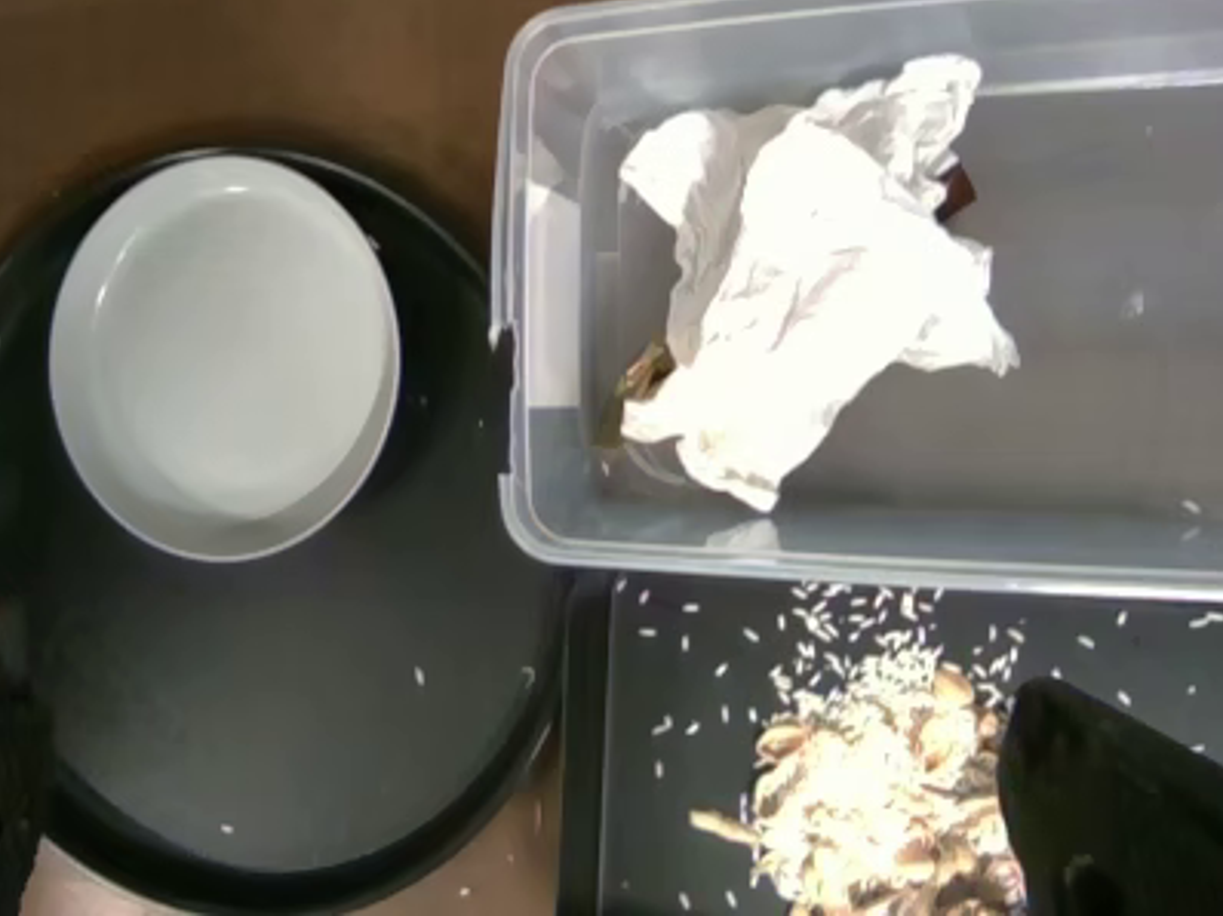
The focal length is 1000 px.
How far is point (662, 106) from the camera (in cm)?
40.7
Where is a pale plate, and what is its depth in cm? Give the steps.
Position in the image: (225, 321)
Endpoints: (224, 158), (224, 560)
Span in the image = 560 - 158 = 402 px
Actual span: about 18.9 cm
Depth = focal length * actual span / span in the image = 1000 * 18.9 / 402 = 47.0 cm
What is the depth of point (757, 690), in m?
0.41
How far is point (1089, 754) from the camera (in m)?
0.08
